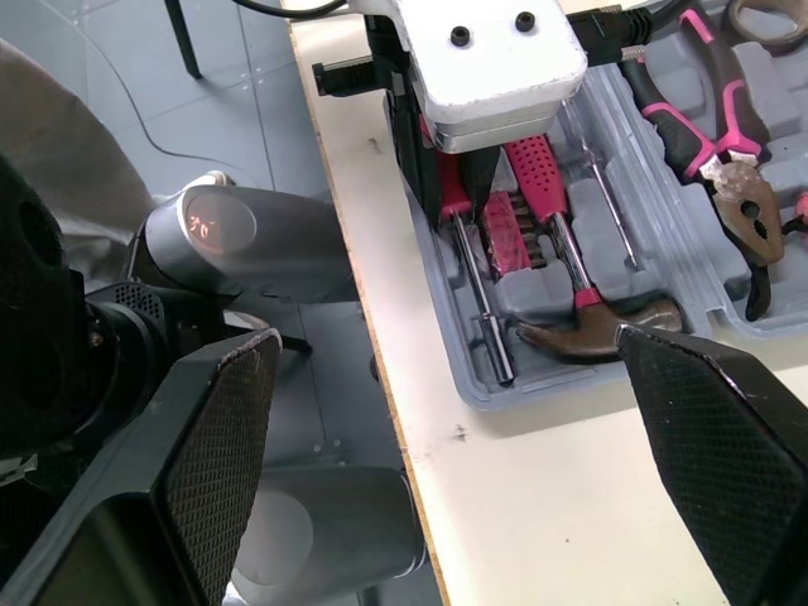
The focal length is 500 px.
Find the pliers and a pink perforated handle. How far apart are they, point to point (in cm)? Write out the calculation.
Pliers: pixel (722, 164), depth ≈ 25.5 cm
Pink perforated handle: pixel (532, 157), depth ≈ 26.8 cm
Offset across the image ≈ 9.7 cm
Depth offset = 26.8 - 25.5 = 1.3 cm
Distance = √(offset across the image² + depth offset²) = √(9.7² + 1.3²) = 9.8 cm
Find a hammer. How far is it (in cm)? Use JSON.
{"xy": [587, 344], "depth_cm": 23.6}
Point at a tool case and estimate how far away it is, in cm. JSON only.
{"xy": [691, 265], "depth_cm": 23.7}
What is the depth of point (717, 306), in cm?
22.9
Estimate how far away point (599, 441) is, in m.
0.235
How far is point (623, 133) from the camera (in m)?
0.265
